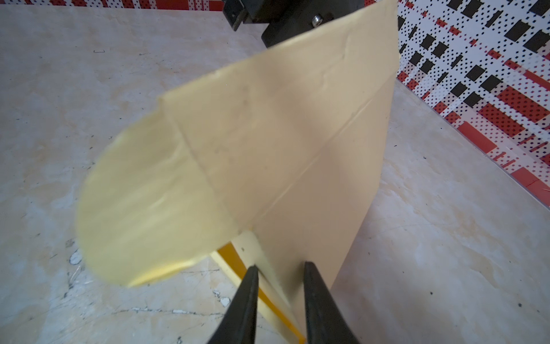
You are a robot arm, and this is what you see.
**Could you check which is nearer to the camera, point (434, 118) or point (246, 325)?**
point (246, 325)

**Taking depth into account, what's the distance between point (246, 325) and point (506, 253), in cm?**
about 33.4 centimeters

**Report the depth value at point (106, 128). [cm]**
about 21.5 centimeters

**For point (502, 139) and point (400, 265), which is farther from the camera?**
point (502, 139)

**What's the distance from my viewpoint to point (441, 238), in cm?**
about 22.5 centimeters

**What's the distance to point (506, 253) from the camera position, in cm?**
about 23.3 centimeters

